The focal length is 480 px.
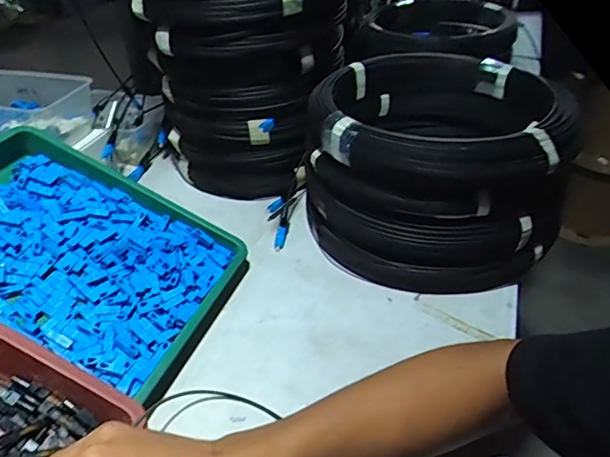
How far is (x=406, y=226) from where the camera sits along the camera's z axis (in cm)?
50.0

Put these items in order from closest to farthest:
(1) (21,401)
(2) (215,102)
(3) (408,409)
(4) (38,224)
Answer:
(3) (408,409), (1) (21,401), (4) (38,224), (2) (215,102)

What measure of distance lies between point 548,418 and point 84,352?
0.384 meters

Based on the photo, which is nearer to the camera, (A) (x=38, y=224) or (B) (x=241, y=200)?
(A) (x=38, y=224)

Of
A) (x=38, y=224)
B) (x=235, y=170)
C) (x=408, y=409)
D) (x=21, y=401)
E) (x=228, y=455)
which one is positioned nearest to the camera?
(x=228, y=455)

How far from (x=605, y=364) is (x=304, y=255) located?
0.357 m

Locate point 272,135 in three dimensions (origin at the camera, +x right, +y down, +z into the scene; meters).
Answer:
(-0.043, -0.123, 0.638)

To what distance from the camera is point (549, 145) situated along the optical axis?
456 millimetres

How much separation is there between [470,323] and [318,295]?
16.3 centimetres

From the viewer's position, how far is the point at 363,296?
0.532 m

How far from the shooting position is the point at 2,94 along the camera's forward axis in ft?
2.285

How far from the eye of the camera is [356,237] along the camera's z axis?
537mm

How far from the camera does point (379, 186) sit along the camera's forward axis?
19.23 inches

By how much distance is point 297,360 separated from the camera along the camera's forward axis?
47.6cm

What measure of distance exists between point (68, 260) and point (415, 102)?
0.504 m

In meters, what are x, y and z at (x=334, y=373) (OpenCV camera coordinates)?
(0.029, 0.140, 0.464)

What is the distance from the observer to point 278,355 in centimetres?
48.0

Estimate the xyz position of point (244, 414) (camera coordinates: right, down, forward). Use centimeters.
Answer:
(-5.4, 16.6, 43.2)

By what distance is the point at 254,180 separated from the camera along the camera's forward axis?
0.685 meters

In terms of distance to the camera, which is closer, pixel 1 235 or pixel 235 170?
pixel 1 235

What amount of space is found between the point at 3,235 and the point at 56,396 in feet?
0.634

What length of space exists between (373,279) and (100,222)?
318 mm

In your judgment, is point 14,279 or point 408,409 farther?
point 14,279
